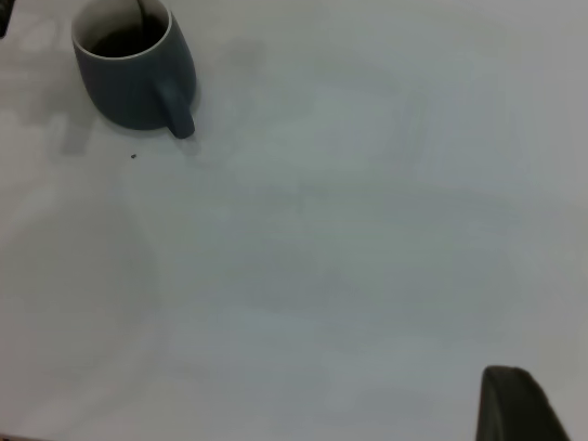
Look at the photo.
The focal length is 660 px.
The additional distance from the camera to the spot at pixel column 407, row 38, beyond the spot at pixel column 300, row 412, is 19 cm.
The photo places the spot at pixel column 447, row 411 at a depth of 47 cm.
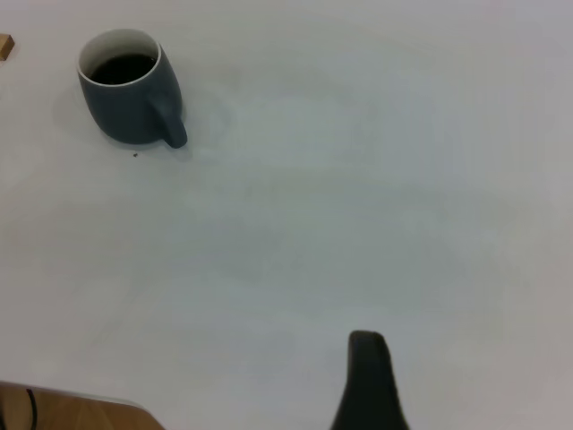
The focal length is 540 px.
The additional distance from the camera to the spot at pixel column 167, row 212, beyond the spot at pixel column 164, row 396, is 9 cm.
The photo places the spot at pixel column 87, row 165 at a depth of 57 cm.
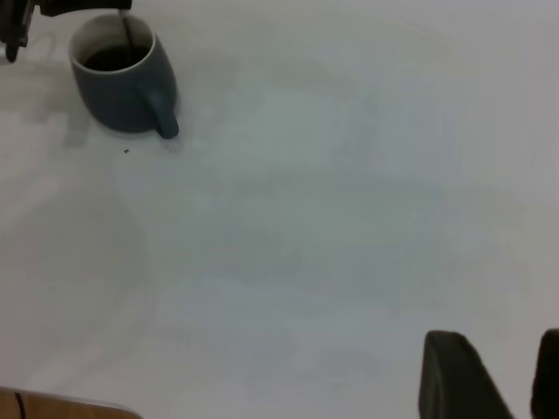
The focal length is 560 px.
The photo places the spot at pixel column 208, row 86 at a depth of 62 cm.
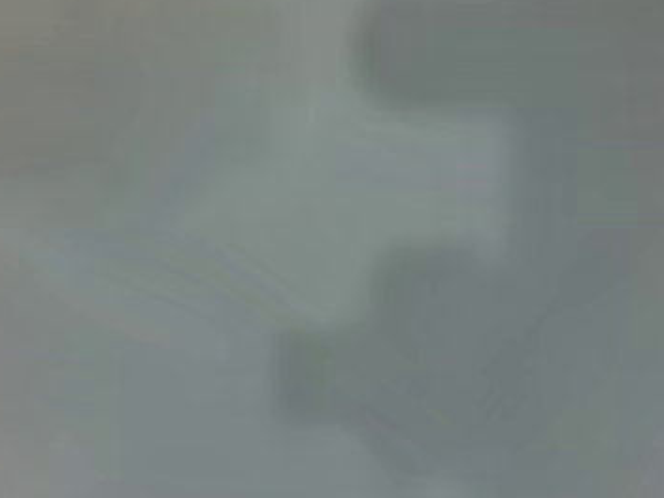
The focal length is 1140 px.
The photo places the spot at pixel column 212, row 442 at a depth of 29 cm.
